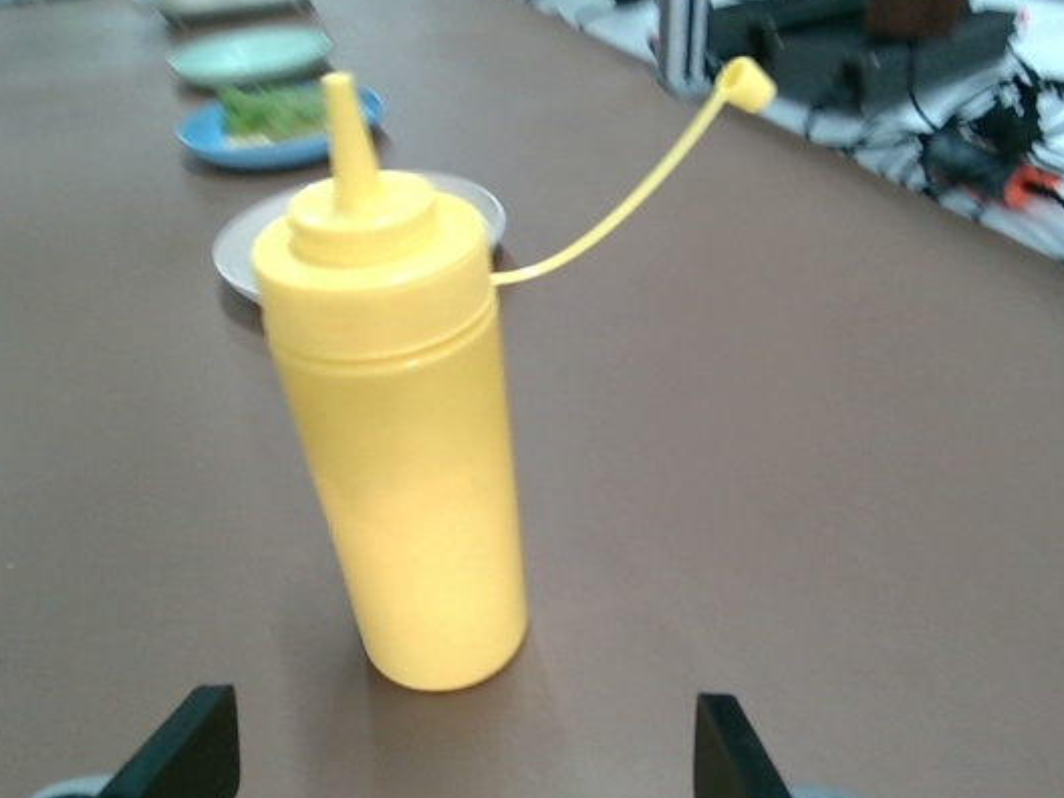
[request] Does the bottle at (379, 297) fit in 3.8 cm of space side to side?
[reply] No.
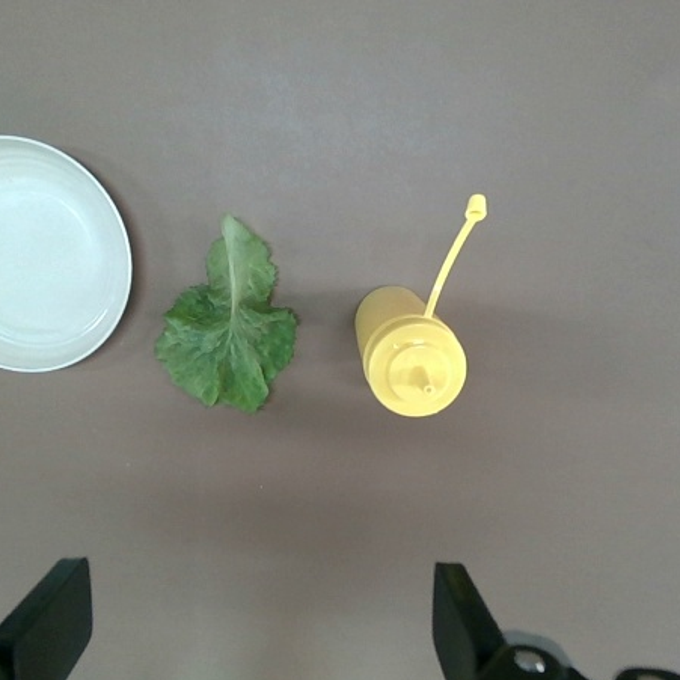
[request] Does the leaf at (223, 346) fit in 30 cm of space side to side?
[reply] Yes.
